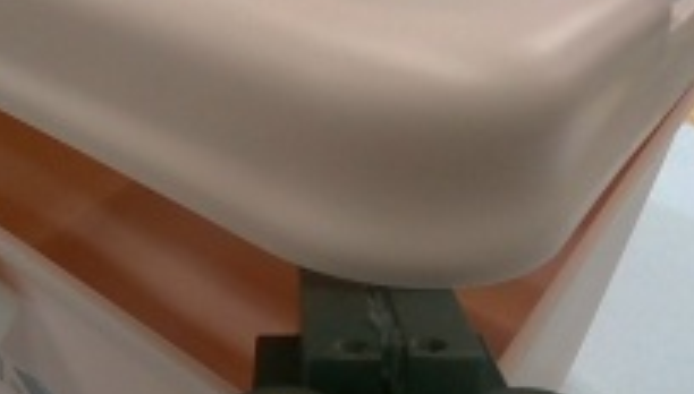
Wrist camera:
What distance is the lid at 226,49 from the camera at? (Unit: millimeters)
80 mm
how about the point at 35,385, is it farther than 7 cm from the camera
yes
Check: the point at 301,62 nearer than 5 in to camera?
yes
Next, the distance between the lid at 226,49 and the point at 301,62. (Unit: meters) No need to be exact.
0.01 m
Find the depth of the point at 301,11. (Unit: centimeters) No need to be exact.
8 cm
